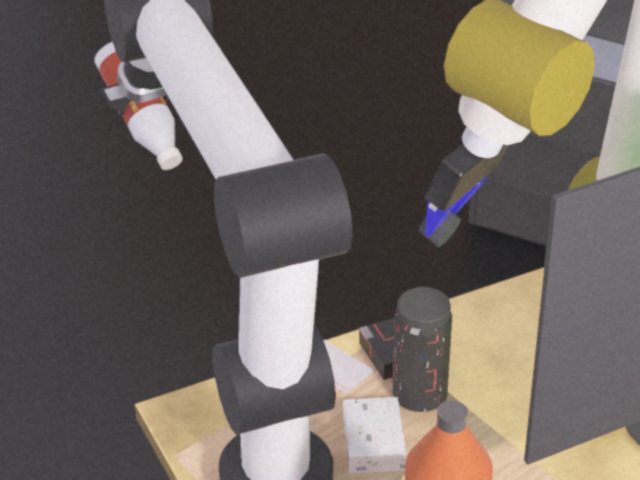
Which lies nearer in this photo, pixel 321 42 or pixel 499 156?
pixel 499 156

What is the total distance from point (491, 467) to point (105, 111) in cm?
223.2

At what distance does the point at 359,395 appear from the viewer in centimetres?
212.7

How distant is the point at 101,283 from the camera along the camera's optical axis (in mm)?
3349

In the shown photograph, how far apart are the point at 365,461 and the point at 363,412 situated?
7.1cm

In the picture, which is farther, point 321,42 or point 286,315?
point 321,42

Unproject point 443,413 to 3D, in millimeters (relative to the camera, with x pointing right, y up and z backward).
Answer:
(120, -168, -1669)

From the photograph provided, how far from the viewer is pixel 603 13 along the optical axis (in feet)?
9.971

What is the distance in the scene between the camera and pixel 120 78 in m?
2.217

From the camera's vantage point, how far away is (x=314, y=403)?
188.0 centimetres

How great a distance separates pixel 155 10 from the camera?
2.043m

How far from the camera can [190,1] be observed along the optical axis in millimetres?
2079

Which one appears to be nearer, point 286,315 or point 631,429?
point 286,315

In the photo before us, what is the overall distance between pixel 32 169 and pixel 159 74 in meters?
1.708

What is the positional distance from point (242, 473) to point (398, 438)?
0.192 meters

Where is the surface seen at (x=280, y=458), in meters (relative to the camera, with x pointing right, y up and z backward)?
(-0.044, -0.246, -1.936)

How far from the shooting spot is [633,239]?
1751 millimetres
